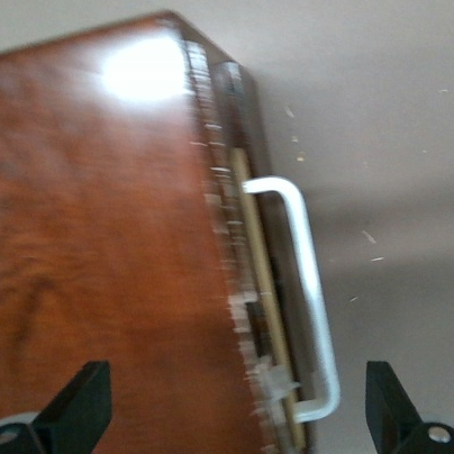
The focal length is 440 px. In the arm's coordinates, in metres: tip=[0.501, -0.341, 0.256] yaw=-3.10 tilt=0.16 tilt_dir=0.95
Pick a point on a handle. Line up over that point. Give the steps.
Handle: pixel (311, 282)
Spot straight below the gripper: (264, 279)
Offset right in the image ~ 0.028 m
Offset up in the image ~ -0.009 m
Image right, in the arm's axes = (cos(yaw), sin(yaw)) = (cos(-3.10), sin(-3.10)) = (-0.999, -0.042)
Image up, in the arm's axes = (-sin(yaw), cos(yaw)) = (0.042, -0.999)
Move = offset right * image right + offset up * image up = 0.028 * (-0.999, -0.042) + (-0.009) * (0.042, -0.999) = (-0.028, 0.008) m
New position = tip + move = (0.501, -0.341) + (-0.028, 0.008) = (0.473, -0.333) m
Distance to move = sqrt((-0.028)**2 + 0.008**2) = 0.029 m
Lined up already (within 0.02 m)? 0.029 >= 0.02, so no
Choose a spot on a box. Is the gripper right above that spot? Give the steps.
Box: pixel (51, 248)
Spot straight below the gripper: (264, 279)
Offset right in the image ~ -0.108 m
Offset up in the image ~ 0.029 m
Image right, in the arm's axes = (cos(yaw), sin(yaw)) = (cos(-3.10), sin(-3.10)) = (-0.999, -0.042)
Image up, in the arm's axes = (-sin(yaw), cos(yaw)) = (0.042, -0.999)
Move = offset right * image right + offset up * image up = -0.108 * (-0.999, -0.042) + 0.029 * (0.042, -0.999) = (0.109, -0.024) m
New position = tip + move = (0.501, -0.341) + (0.109, -0.024) = (0.610, -0.365) m
Distance to move = sqrt(0.109**2 + (-0.024)**2) = 0.112 m
Lined up (within 0.02 m)? 0.112 >= 0.02, so no
